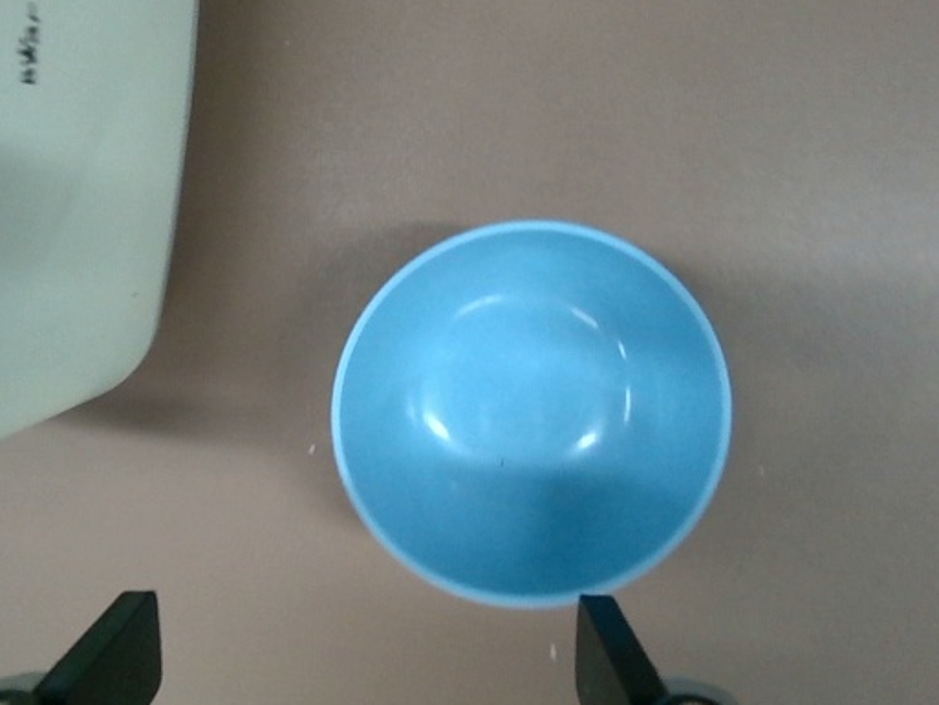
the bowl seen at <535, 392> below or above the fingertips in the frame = Above
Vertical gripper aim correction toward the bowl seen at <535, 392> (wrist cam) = Up
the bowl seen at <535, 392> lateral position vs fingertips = Right by 5.9 cm
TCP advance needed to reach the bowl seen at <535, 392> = 12.2 cm
